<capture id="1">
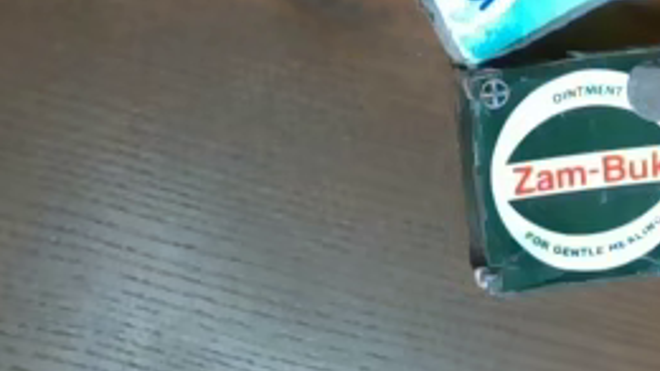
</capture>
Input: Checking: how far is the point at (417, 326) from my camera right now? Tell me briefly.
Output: Close to 255 millimetres.
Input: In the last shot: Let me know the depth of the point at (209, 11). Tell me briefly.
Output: Somewhere near 238 millimetres.
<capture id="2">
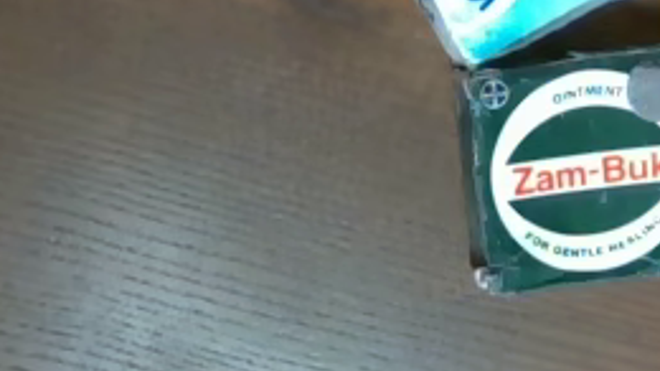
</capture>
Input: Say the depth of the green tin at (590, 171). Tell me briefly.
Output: The camera is 221 millimetres from the green tin at (590, 171).
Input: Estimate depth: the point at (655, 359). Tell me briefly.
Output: Estimated at 256 millimetres.
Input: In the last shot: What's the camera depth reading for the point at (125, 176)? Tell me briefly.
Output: It's roughly 247 millimetres from the lens.
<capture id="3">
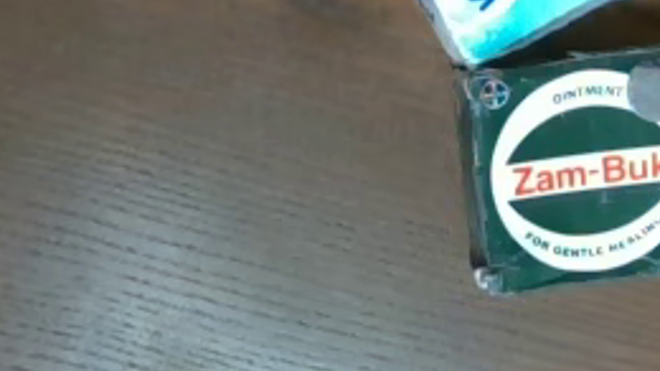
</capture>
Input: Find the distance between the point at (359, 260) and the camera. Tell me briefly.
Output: Around 251 millimetres.
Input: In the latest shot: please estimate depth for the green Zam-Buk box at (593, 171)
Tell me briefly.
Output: I'd say 221 millimetres.
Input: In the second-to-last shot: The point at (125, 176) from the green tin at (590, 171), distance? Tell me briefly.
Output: Best guess: 133 millimetres.
